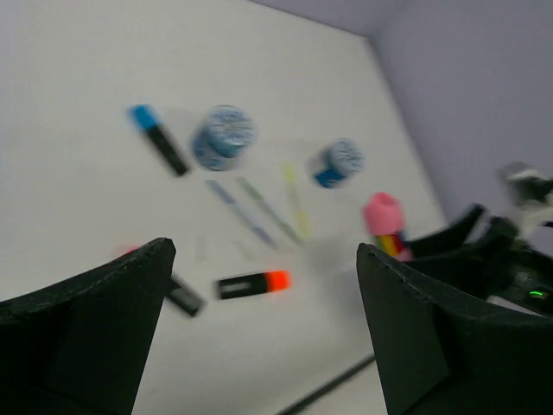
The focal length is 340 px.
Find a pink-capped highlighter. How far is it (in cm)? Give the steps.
Pixel: (383, 212)
Edges: (370, 232), (404, 223)
Apparent span = sqrt((404 - 370)^2 + (232 - 223)^2) = 35 px
Real span ≈ 4.0 cm
Depth = focal length * real span / apparent span = 340 * 4.0 / 35 = 38.9 cm
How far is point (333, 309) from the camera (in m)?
0.529
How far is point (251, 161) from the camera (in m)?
0.540
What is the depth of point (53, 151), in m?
0.374
